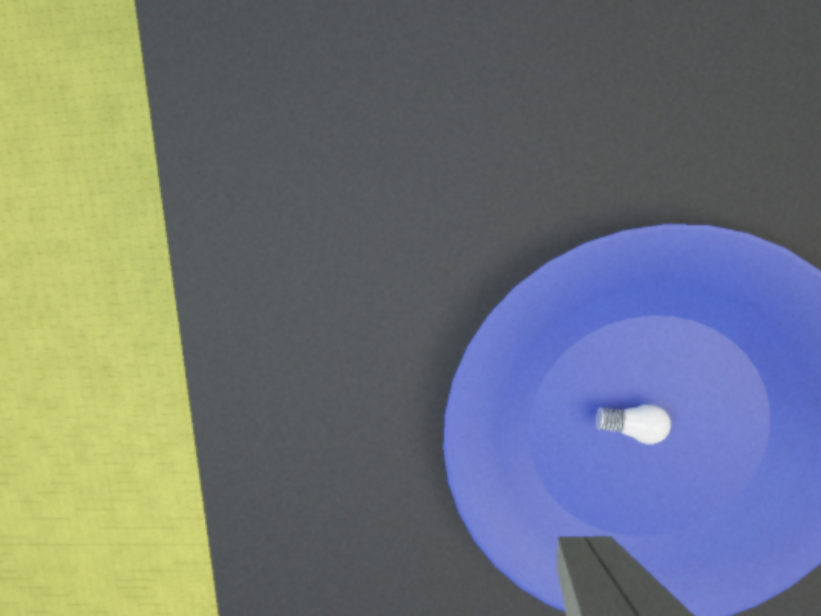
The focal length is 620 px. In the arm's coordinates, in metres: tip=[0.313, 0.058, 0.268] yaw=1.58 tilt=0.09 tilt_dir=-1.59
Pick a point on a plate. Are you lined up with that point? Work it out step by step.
Plate: at (723, 386)
Going straight down, the gripper lands at: (495, 329)
Offset right in the image ≈ 0.135 m
Offset up in the image ≈ -0.038 m
Image right, in the arm's axes = (cos(yaw), sin(yaw)) = (cos(1.58), sin(1.58)) = (-0.009, 1.000)
Image up, in the arm's axes = (-sin(yaw), cos(yaw)) = (-1.000, -0.009)
Move = offset right × image right + offset up × image up = 0.135 × (-0.009, 1.000) + (-0.038) × (-1.000, -0.009) = (0.037, 0.135) m
Target = tip + move = (0.313, 0.058) + (0.037, 0.135) = (0.350, 0.193) m
Length of the move = √(0.037² + 0.135²) = 0.140 m
Lined up (within 0.02 m)? 0.140 ≥ 0.02, so no
